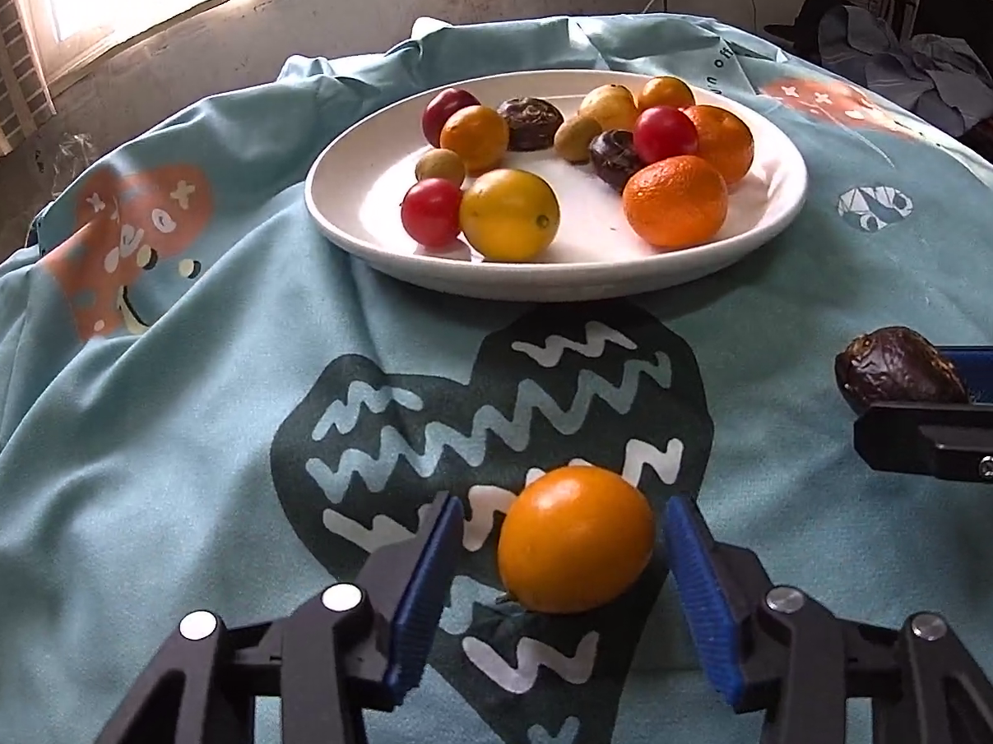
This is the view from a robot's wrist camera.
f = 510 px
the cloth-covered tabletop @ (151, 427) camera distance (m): 0.156
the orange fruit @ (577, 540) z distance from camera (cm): 11.1
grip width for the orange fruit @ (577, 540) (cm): 3.8
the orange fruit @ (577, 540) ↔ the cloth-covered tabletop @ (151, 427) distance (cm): 17.9
